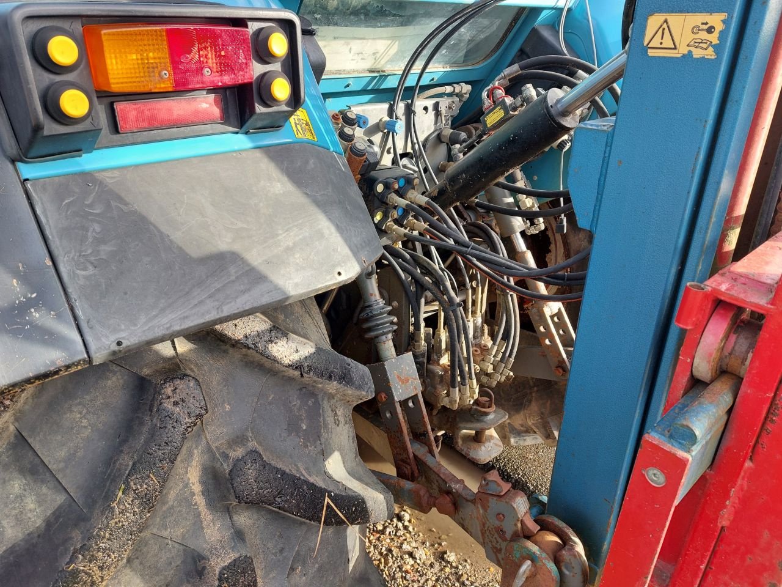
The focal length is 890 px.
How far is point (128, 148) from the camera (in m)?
1.118
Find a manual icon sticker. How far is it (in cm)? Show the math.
Pixel: (683, 33)
Edge pixels: (644, 38), (724, 27)
Size in pixels = √((724 − 644)² + (38 − 27)²) = 81 px
Actual size ≈ 11.0 cm
Distance = focal length × actual size / size in pixels = 890 × 11.0 / 81 = 120.9 cm
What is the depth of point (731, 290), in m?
1.141
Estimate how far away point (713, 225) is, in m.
1.266
